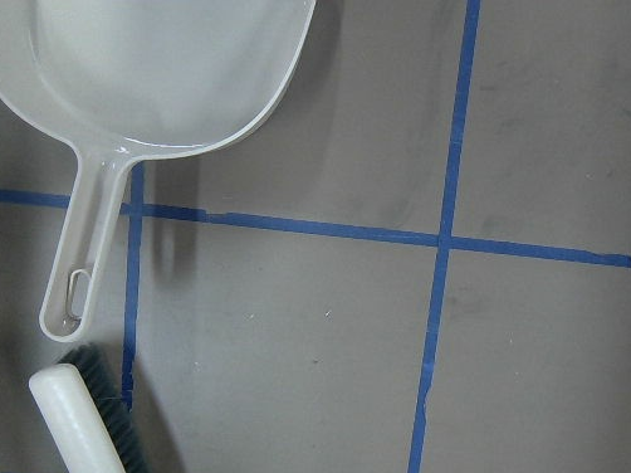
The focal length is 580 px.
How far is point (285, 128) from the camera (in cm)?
44.9
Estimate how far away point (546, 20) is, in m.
0.439
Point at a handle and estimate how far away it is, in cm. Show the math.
Pixel: (76, 277)
Edges: (60, 341), (105, 157)
Size in the image = √((105 - 60)² + (341 - 157)²) = 189 px
True size ≈ 12.8 cm
Distance from the camera = focal length × true size / size in the image = 580 × 12.8 / 189 = 39.3 cm
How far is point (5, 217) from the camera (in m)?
0.455
